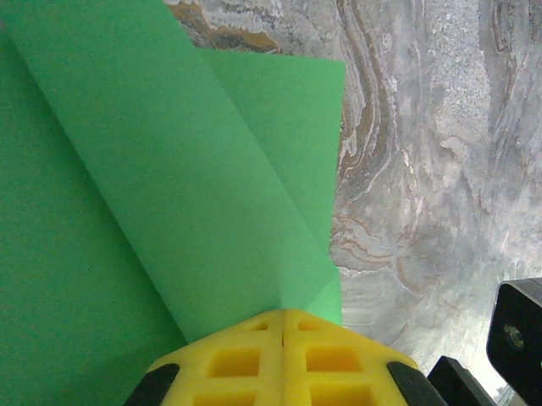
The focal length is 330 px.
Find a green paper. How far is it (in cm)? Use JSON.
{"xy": [229, 251], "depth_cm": 7.5}
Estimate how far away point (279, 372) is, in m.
0.06
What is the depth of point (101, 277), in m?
0.06
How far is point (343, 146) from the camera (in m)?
0.11
